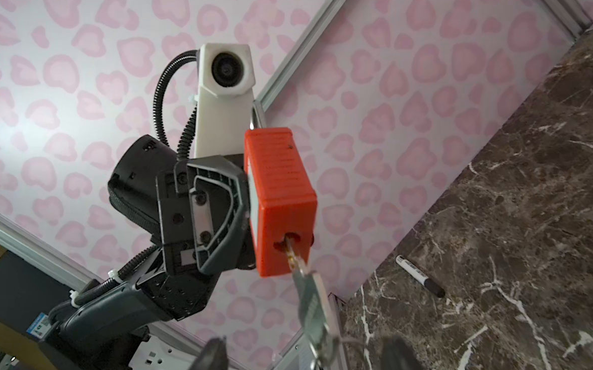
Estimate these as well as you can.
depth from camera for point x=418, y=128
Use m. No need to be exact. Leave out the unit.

0.71

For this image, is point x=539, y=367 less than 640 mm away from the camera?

yep

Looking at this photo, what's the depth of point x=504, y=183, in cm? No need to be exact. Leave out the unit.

55

